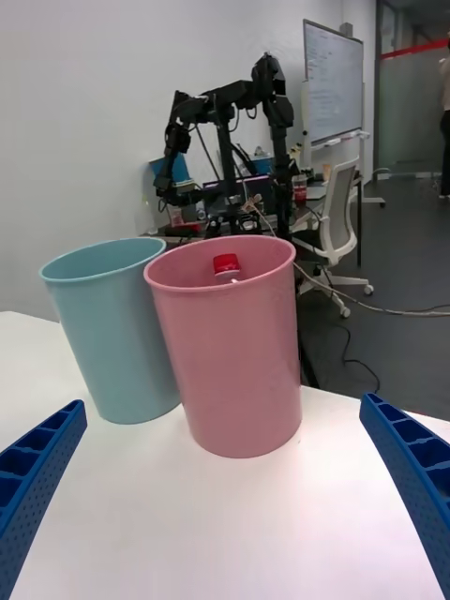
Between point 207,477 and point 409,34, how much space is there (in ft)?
22.531

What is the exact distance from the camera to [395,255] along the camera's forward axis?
10.137ft

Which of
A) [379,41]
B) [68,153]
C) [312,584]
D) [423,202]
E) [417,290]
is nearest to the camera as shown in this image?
[312,584]

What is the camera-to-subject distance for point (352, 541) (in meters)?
0.323

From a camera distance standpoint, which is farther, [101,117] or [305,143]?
[305,143]

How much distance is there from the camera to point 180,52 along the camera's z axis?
2143 millimetres

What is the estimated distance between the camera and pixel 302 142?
3057 millimetres

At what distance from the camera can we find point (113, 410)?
49.9 cm

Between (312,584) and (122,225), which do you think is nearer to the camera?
(312,584)

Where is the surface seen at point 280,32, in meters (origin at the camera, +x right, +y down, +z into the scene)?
(0.504, -2.313, 3.099)

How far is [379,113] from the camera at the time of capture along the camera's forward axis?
5.754m

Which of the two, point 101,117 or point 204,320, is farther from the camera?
point 101,117

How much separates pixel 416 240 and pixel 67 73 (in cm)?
303.9

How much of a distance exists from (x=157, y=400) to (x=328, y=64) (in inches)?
146.55

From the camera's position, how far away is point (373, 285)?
2652 millimetres

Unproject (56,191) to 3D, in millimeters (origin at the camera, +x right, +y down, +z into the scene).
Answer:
(-733, -495, 1624)

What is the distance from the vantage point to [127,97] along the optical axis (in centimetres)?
186.9

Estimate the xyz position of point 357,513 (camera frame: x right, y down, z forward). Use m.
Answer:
(0.129, 0.200, 0.346)

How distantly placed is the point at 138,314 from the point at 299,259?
2.009 metres

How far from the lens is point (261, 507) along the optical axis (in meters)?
0.366

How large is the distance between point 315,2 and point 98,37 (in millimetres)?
2962

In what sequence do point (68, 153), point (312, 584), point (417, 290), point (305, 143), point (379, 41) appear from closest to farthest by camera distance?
point (312, 584) → point (68, 153) → point (417, 290) → point (305, 143) → point (379, 41)

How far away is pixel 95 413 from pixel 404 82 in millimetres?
6607
